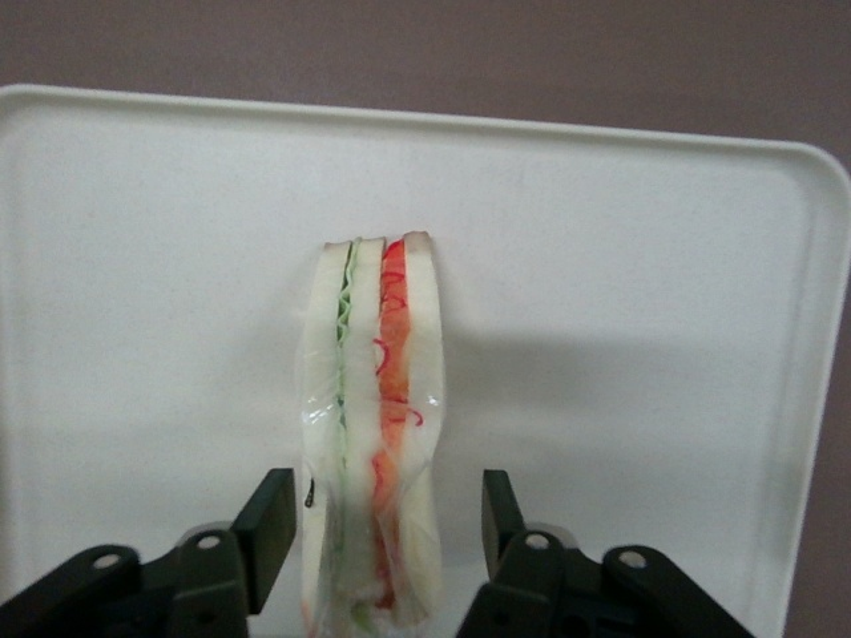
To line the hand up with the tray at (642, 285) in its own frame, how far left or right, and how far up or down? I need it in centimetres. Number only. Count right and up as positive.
11.0, 5.8
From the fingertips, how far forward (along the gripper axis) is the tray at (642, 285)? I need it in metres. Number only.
0.081
